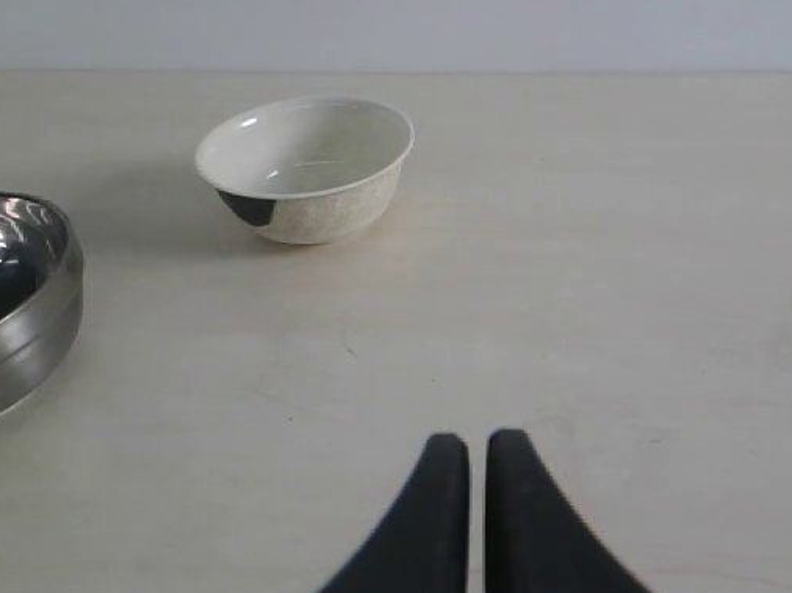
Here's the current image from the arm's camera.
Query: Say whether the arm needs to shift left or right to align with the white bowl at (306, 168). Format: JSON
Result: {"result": "left"}
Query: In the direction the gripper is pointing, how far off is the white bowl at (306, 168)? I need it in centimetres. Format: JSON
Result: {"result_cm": 39.7}
